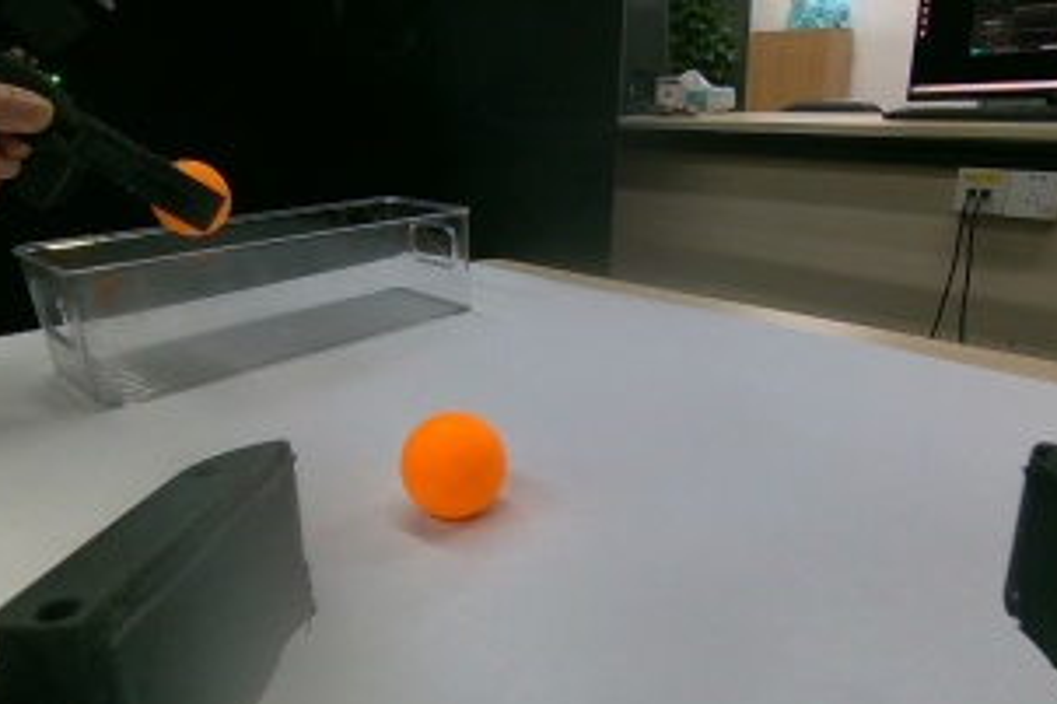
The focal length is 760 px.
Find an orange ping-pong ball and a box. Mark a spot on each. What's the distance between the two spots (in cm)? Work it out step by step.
Orange ping-pong ball: at (453, 460), depth: about 27.1 cm
Box: at (173, 309), depth: about 39.6 cm
Difference in the image plane: about 18.3 cm
Depth difference = 39.6 - 27.1 = 12.5 cm
Straight-line distance = sqrt(difference in the image plane^2 + depth difference^2) = sqrt(18.3^2 + 12.5^2) = 22.2 cm
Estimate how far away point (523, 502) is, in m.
0.300
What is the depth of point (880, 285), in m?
1.540
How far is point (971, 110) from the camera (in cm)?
148.9
